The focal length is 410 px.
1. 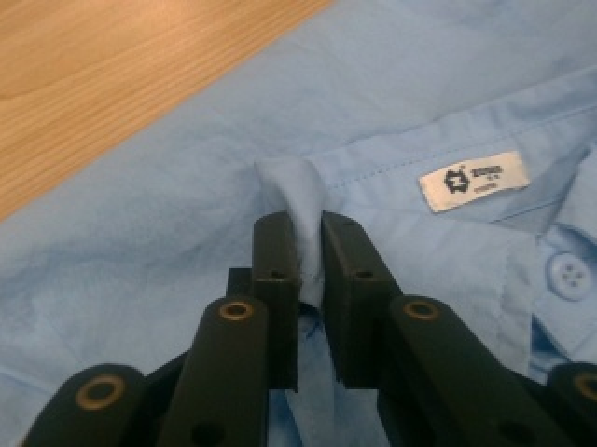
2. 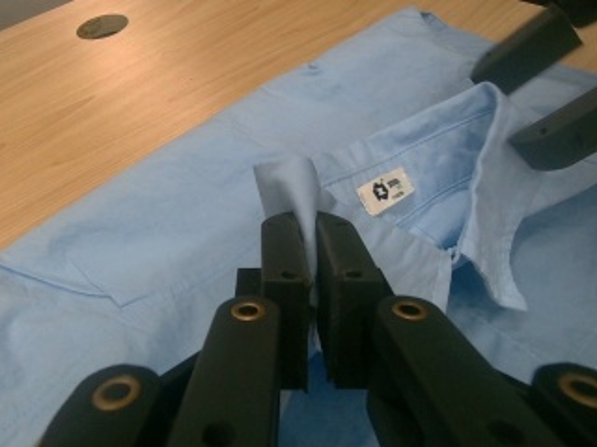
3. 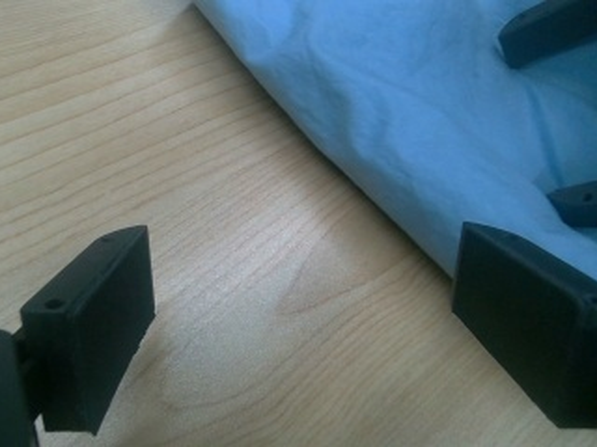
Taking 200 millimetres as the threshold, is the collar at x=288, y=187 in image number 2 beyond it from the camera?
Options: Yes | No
No
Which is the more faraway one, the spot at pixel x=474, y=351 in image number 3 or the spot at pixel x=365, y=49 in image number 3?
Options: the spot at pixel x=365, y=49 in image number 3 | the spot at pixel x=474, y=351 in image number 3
the spot at pixel x=365, y=49 in image number 3
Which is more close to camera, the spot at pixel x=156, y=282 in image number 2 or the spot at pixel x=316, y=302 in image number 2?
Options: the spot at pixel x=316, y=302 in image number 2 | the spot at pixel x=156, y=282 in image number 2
the spot at pixel x=316, y=302 in image number 2
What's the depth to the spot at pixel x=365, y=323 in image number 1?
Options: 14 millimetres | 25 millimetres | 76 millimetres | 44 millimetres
76 millimetres
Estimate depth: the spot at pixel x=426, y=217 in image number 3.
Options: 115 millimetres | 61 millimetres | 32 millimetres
115 millimetres
